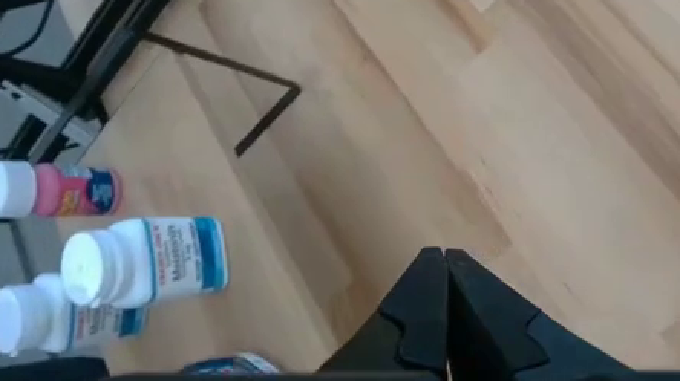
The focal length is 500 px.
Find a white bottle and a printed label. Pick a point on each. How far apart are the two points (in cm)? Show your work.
White bottle: pixel (144, 262), depth: about 27.5 cm
Printed label: pixel (184, 239), depth: about 30.0 cm
Difference across the image: about 1.5 cm
Depth difference = 30.0 - 27.5 = 2.5 cm
Straight-line distance = sqrt(difference across the image^2 + depth difference^2) = sqrt(1.5^2 + 2.5^2) = 2.9 cm
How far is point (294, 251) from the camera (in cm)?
48.8
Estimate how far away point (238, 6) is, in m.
0.543
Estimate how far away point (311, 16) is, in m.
0.493
